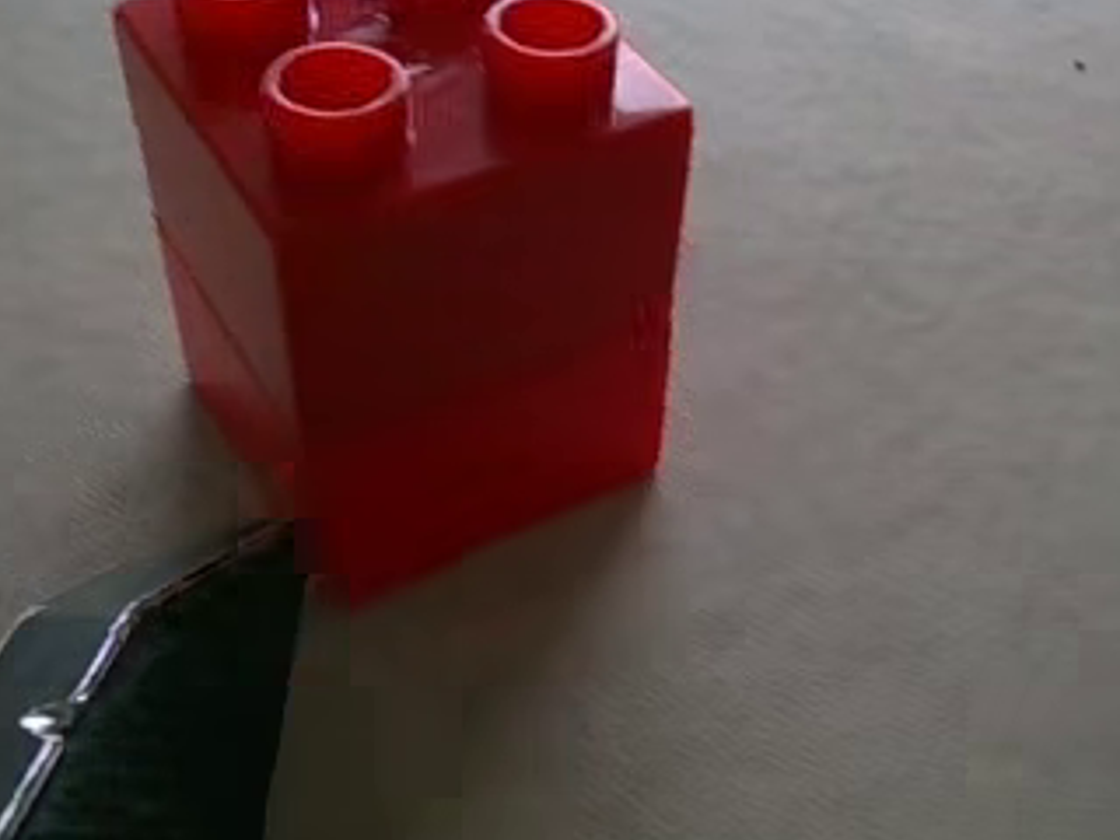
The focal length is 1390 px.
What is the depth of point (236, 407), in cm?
11.0
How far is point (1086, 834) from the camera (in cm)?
9.8
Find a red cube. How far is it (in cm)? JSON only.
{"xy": [418, 159], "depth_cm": 9.1}
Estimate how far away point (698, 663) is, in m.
0.11
